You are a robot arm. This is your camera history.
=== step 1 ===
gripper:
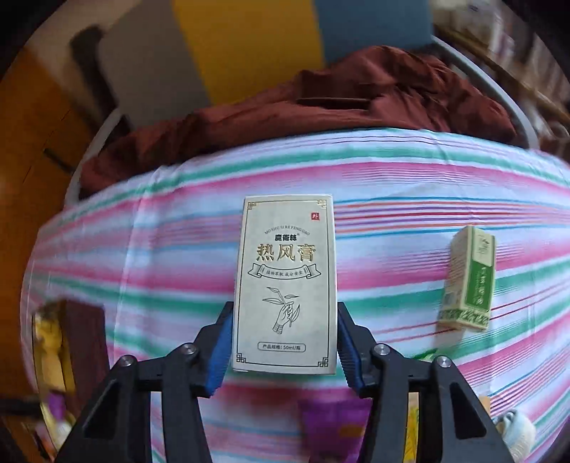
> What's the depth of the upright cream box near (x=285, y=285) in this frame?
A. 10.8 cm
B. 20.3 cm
A. 10.8 cm
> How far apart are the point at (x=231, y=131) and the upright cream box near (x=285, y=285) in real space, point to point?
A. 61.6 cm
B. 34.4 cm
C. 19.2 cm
C. 19.2 cm
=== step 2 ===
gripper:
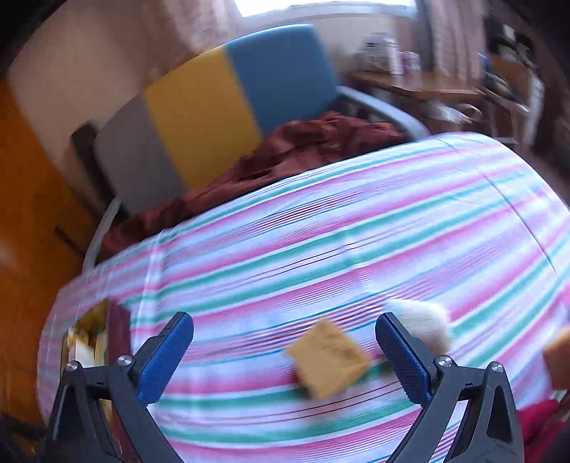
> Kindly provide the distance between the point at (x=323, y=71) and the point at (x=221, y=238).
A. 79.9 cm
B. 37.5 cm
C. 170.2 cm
A. 79.9 cm
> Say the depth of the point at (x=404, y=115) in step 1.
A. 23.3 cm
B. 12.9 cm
A. 23.3 cm
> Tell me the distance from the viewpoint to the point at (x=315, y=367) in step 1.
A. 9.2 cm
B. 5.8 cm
A. 9.2 cm
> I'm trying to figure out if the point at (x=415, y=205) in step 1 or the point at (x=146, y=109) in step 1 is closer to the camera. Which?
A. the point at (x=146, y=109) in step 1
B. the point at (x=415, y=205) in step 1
B. the point at (x=415, y=205) in step 1
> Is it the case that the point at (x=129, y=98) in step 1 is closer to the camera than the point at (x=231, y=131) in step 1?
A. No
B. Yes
A. No
